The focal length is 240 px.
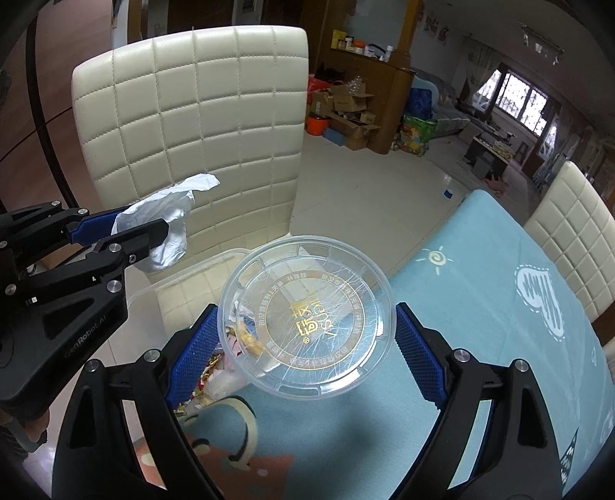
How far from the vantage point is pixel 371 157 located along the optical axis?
194.2cm

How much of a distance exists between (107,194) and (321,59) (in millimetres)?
2364

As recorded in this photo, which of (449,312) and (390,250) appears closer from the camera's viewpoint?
(449,312)

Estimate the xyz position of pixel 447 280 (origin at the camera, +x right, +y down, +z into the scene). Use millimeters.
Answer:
(152, 36, 223)

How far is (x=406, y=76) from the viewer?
1.435 meters

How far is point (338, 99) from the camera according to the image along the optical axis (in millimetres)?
1757

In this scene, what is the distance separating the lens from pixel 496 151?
6.653 feet

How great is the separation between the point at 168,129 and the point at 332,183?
4.599 feet

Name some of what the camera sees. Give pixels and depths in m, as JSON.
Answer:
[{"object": "tablecloth", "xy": [480, 307], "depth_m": 0.206}, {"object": "bin", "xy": [191, 269], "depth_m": 0.352}, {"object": "chair", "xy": [191, 134], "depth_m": 0.305}, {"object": "tissue", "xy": [173, 227], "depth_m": 0.136}, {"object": "lid", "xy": [307, 315], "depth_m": 0.117}]

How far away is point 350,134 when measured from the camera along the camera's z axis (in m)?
1.886

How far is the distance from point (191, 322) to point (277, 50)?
0.539m

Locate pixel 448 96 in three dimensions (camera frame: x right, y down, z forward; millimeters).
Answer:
(2764, -2953, 3336)

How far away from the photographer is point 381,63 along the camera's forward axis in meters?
1.469

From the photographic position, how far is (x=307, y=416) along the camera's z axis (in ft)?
0.434

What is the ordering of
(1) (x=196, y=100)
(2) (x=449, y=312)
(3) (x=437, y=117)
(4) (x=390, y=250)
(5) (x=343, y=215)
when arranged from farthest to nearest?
1. (3) (x=437, y=117)
2. (5) (x=343, y=215)
3. (4) (x=390, y=250)
4. (1) (x=196, y=100)
5. (2) (x=449, y=312)

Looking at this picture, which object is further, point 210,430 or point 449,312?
point 449,312

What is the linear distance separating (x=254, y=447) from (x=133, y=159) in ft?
1.216

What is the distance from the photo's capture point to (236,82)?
0.289 m
